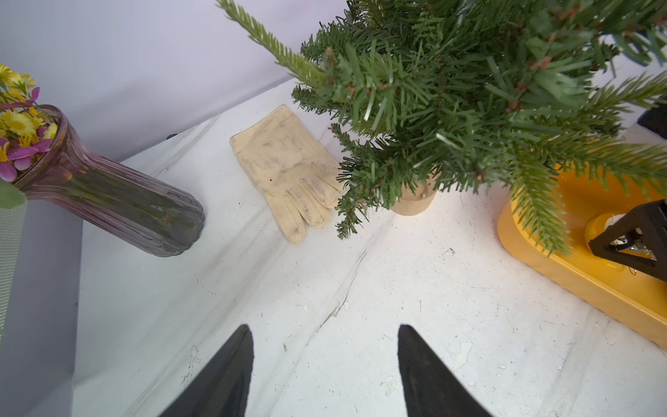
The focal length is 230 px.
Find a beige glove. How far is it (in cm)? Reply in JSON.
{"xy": [290, 168], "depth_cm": 40.9}
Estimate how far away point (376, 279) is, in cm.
32.3
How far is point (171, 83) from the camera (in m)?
0.45
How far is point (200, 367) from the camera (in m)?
0.32
